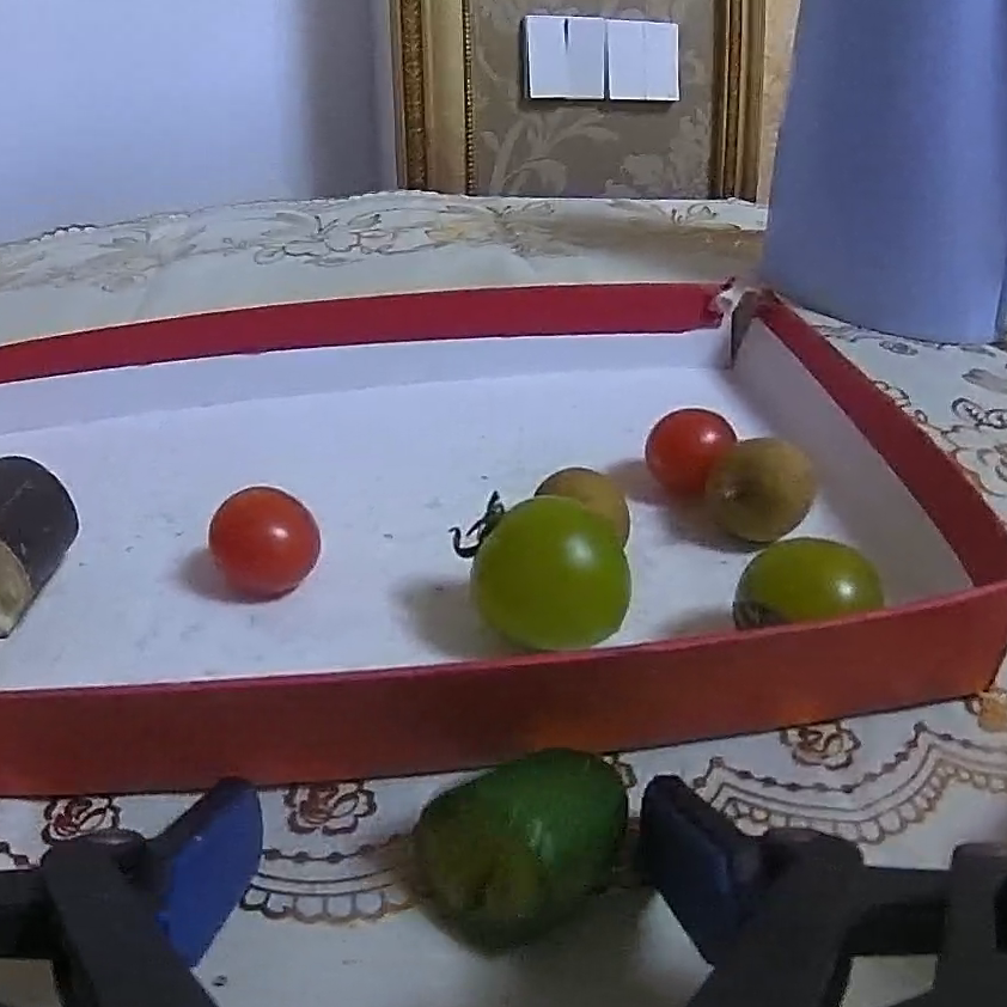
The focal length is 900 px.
Taking the red tomato at (261,537) as the fixed target, in which direction, right or left, must the blue kettle travel within the frame?
Answer:
left
Benchmarked against the blue kettle, is the green tomato at (547,569) farther or closer from the viewer's standpoint?
Answer:
closer
From this view, does the red tomato at (261,537) appear wider than 3 in?
Answer:
no
